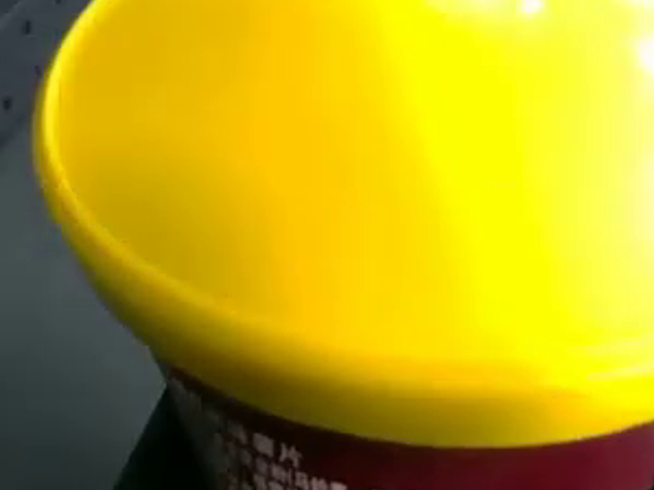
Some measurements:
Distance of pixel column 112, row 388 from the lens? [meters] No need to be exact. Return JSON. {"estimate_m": 0.27}
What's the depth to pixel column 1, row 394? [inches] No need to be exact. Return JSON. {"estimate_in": 10}
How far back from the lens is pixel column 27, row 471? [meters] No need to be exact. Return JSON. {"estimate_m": 0.25}
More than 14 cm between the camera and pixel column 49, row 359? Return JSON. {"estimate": true}
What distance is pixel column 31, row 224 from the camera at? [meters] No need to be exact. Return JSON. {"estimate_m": 0.32}
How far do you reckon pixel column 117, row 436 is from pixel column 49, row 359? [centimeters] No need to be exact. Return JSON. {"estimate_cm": 4}
